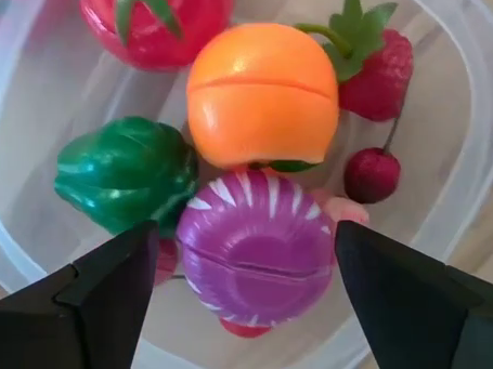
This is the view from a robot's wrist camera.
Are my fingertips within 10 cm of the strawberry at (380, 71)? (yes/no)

yes

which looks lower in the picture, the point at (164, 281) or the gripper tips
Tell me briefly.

In the picture, the point at (164, 281) appears lower than the gripper tips.

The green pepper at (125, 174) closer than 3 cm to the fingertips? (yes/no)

no

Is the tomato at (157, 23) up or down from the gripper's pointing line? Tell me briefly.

It's up.

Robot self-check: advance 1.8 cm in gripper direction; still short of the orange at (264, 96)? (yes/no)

no

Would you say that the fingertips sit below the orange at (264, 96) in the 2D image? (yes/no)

Yes.

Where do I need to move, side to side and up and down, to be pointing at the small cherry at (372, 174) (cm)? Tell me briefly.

Jog 5.0 cm to the right and 0.8 cm up.

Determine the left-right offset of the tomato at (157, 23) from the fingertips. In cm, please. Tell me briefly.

About 3.1 cm to the left.

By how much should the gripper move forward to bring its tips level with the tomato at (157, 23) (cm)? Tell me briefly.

2.4 cm.

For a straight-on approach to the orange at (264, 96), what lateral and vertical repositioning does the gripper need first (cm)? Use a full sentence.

The offset is 0.2 cm to the right and 4.3 cm up.

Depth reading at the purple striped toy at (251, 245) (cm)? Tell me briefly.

It's 10.2 cm away.

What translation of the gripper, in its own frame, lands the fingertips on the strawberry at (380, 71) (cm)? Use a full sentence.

It's 4.6 cm to the right, 4.9 cm up and 3.2 cm forward.

